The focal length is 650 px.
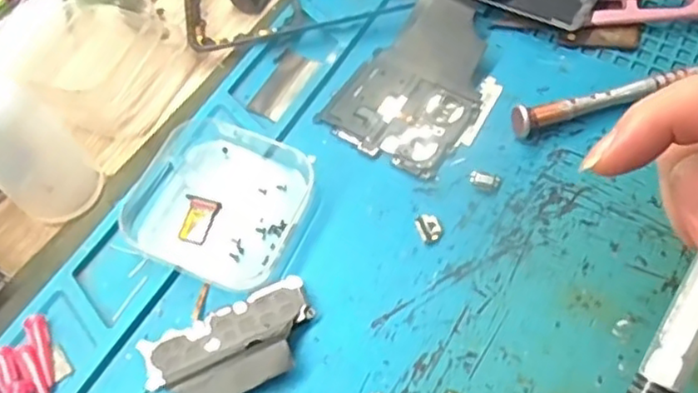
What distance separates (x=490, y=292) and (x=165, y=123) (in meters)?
0.171

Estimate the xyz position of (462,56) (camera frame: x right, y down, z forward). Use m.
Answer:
(0.051, -0.063, 0.294)

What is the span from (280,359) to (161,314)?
2.12 inches

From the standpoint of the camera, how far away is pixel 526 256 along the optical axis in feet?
0.814

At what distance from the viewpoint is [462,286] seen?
0.245 meters

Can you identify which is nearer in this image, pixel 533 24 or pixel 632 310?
pixel 632 310

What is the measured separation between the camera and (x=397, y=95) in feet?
0.965

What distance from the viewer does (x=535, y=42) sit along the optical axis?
30.4 centimetres

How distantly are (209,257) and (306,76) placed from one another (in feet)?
0.326

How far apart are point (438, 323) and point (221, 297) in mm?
83

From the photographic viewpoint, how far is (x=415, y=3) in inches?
12.19

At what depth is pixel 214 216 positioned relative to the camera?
0.268m

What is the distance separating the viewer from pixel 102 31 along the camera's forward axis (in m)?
0.343

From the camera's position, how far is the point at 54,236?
0.284 m

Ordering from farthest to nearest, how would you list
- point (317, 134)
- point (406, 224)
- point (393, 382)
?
point (317, 134) → point (406, 224) → point (393, 382)

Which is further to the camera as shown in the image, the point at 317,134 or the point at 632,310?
the point at 317,134

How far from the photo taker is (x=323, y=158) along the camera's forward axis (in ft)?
0.930

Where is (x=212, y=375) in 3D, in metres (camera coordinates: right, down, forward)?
(-0.048, 0.063, 0.232)

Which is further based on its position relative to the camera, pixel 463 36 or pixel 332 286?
pixel 463 36

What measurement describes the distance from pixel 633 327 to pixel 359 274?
0.104 meters

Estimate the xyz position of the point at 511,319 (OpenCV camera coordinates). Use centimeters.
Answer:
(6.0, 4.6, 23.6)

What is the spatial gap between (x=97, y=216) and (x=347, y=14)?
5.76 inches

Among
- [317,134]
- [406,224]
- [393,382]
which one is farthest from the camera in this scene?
[317,134]
